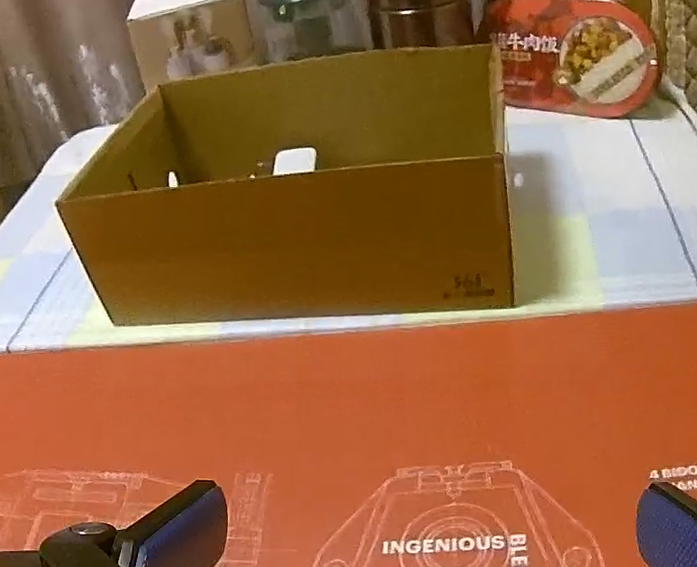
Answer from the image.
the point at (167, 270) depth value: 21 inches.
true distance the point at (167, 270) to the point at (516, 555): 13 inches.
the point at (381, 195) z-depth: 18 inches.
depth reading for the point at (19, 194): 75 inches.
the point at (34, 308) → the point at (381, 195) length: 15 inches.
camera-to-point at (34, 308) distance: 25 inches.
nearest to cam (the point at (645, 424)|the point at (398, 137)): The point at (645, 424).
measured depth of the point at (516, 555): 14 inches.
